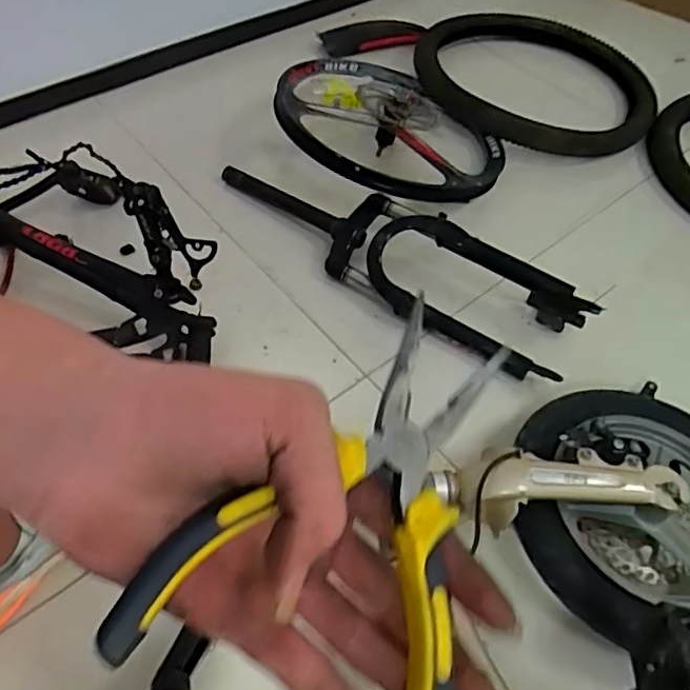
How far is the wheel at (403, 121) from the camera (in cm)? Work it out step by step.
Opposite edges: (276, 86), (500, 176)
Real size ~ 41.5 cm
Size in pixels = sqrt((500 - 276)**2 + (176 - 86)**2) = 241 px
Focal length ~ 610 px
Depth = focal length * real size / size in pixels = 610 * 41.5 / 241 = 105.0 cm
